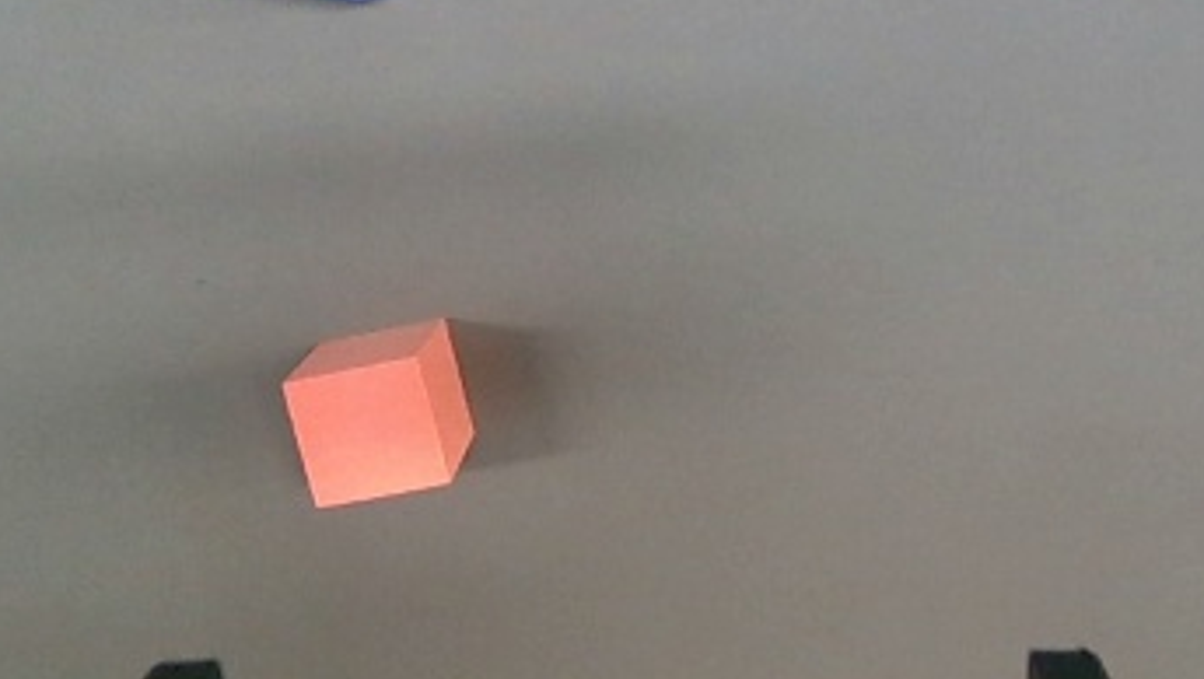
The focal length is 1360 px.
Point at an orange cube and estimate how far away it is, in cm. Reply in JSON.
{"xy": [379, 414], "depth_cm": 59.7}
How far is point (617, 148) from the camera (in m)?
0.642
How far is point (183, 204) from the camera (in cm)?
65.1
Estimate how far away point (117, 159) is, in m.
0.646
